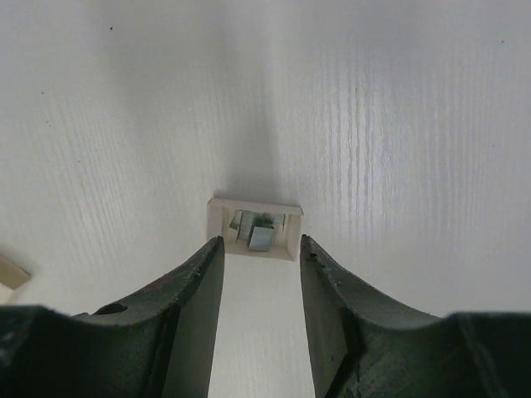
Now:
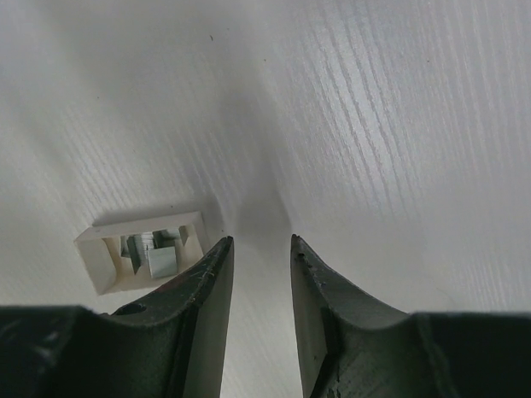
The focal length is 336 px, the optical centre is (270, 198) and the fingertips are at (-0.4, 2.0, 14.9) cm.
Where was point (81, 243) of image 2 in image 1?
[208, 207]
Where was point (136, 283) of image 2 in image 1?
[236, 251]
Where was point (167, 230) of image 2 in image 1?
[271, 215]
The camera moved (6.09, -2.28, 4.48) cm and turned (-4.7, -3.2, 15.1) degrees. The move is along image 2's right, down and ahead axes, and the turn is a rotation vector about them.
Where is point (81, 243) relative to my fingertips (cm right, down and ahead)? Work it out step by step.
In image 1: (208, 207)
Lens distortion: small
Corrected for the turn = (208, 207) rotated by (4.7, 3.2, -15.1) degrees = (228, 193)
Disparity in x = 228 − 81 = 147 px
Pixels from centre = 228 − 270 = -42 px
Depth = (focal length × move right − pixels from centre × move ahead) ÷ disparity = (336 × 6.09 − (-42) × 4.48) ÷ 147 = (2046.24 − (-188.16)) ÷ 147 = 2234.4 ÷ 147 = 15.2 cm
Right of the camera ≈ -8.7 cm
Down from the camera ≈ 2.1 cm
From the fingertips = (right, down, depth) − fingertips = (-8.7, 2.1, 15.2) − (-0.4, 2.0, 14.9) = (-8.3, 0.1, 0.3) cm
Between the fingers? no
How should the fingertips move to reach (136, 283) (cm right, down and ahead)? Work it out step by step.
In image 1: (236, 251)
Lens distortion: small
Corrected for the turn = (236, 251) rotated by (4.7, 3.2, -15.1) degrees = (266, 228)
Disparity in x = 266 − 136 = 130 px
Pixels from centre = 266 − 270 = -4 px
Depth = (focal length × move right − pixels from centre × move ahead) ÷ disparity = (336 × 6.09 − (-4) × 4.48) ÷ 130 = (2046.24 − (-17.92)) ÷ 130 = 2064.16 ÷ 130 = 15.9 cm
Right of the camera = (x − centre x) × depth ÷ focal length = (136 − 270) × 15.9 ÷ 336 = -6.3 cm
Down from the camera = (y − centre y) × depth ÷ focal length = (283 − 198) × 15.9 ÷ 336 = 4.0 cm
From the fingertips = (right, down, depth) − fingertips = (-6.3, 4.0, 15.9) − (-0.4, 2.0, 14.9) = (-5.9, 2.0, 1.0) cm
Between the fingers? no
